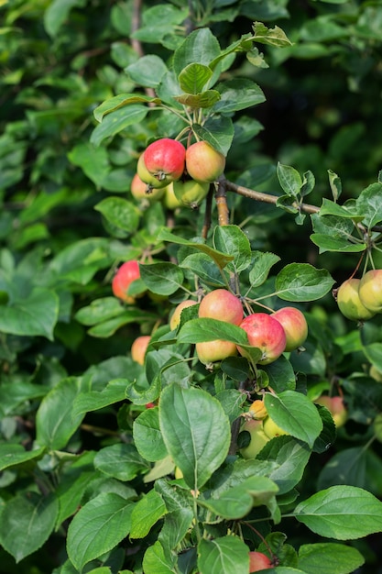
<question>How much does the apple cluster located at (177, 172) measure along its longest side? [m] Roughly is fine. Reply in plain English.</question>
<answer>It's about 0.09 m long.</answer>
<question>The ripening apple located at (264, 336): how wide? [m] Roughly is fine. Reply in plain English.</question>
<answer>That'd be about 0.04 m.</answer>
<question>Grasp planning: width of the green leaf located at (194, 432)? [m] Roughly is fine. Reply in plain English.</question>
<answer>About 0.05 m across.</answer>
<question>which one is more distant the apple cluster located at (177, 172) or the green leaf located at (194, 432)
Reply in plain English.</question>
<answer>The more distant is the apple cluster.</answer>
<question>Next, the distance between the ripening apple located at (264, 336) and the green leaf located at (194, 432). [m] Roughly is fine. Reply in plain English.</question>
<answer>That's roughly 0.09 m.</answer>
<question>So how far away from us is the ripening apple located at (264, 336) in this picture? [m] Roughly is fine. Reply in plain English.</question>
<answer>The camera is 0.87 m from the ripening apple located at (264, 336).</answer>
